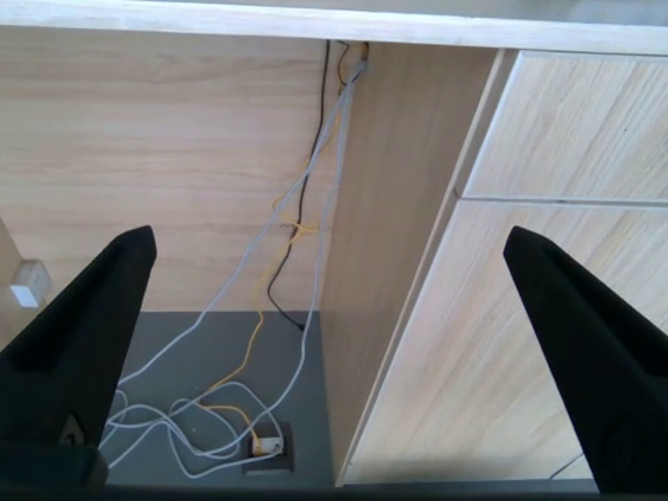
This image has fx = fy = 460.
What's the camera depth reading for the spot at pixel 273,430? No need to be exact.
About 114 centimetres.

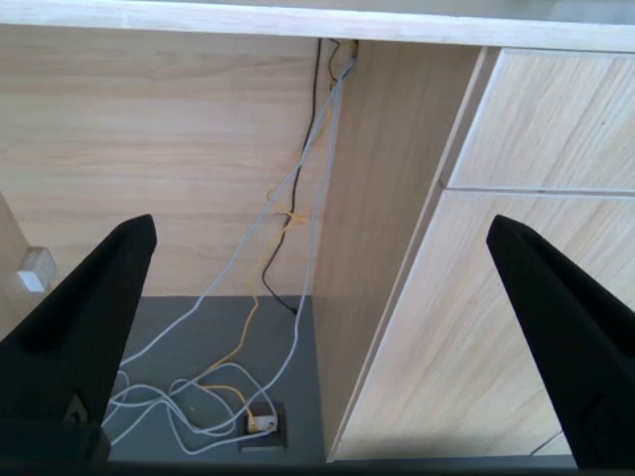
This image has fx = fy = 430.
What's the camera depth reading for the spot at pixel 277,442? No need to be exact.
About 109 centimetres.

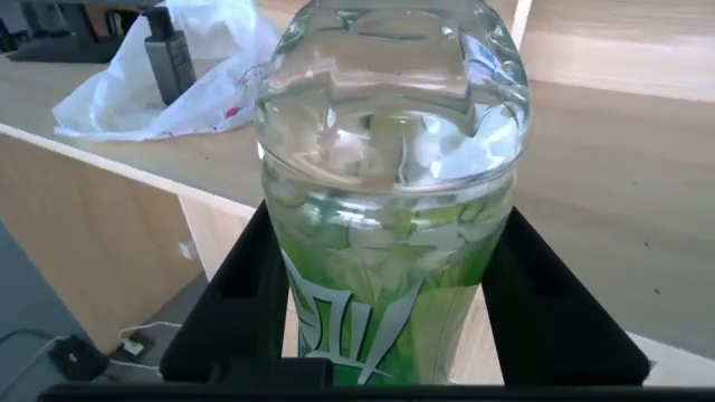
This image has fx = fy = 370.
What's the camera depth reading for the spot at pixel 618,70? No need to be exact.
About 57 centimetres.

